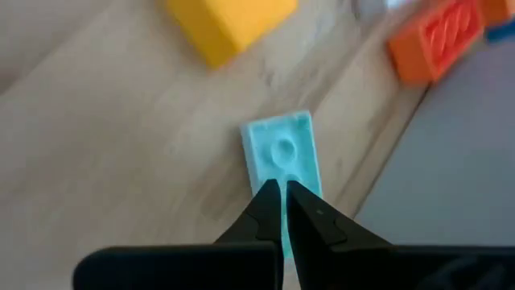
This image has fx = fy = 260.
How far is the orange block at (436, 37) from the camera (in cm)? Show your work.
Real size ≈ 3.5 cm
Opposite edges: (417, 16), (456, 59)
Size in pixels = √((456 − 417)² + (59 − 16)²) = 58 px
Distance from the camera = focal length × real size ÷ size in pixels = 260 × 3.5 ÷ 58 = 15.7 cm
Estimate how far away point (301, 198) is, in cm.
8.5
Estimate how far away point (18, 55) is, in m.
0.079
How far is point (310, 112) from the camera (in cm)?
13.1
